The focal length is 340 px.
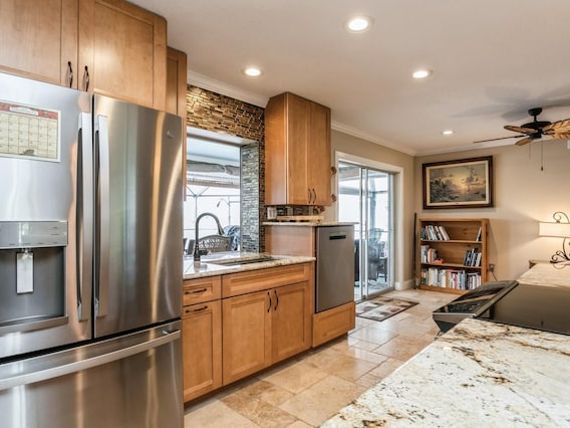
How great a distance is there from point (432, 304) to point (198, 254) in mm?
3615

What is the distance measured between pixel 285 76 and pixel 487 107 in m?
2.35

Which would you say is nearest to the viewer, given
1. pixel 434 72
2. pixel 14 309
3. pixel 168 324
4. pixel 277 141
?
pixel 14 309

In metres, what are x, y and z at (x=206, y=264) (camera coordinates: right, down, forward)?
(-0.63, 0.40, 2.73)

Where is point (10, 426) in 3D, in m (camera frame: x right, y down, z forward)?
(-1.05, 0.81, 1.34)

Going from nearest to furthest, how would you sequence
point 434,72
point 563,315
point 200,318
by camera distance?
1. point 563,315
2. point 200,318
3. point 434,72

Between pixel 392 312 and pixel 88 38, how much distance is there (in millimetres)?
4262

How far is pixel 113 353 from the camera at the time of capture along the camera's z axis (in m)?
1.58

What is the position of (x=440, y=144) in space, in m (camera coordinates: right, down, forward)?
(2.59, -1.16, 5.55)

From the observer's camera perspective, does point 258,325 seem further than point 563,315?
Yes

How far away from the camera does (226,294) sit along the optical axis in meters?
2.43

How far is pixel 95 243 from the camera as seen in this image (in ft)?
5.05

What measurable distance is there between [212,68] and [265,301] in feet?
6.37

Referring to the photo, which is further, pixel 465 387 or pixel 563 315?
pixel 563 315

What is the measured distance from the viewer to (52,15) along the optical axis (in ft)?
5.41

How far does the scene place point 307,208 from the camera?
12.2 feet

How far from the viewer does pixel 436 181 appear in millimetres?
5945

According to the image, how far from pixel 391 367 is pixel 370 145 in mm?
3223

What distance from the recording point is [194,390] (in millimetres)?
2238

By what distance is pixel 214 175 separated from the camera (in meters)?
3.39

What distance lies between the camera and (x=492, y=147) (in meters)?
5.36

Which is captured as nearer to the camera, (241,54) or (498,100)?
(241,54)

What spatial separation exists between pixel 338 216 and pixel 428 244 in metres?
2.49
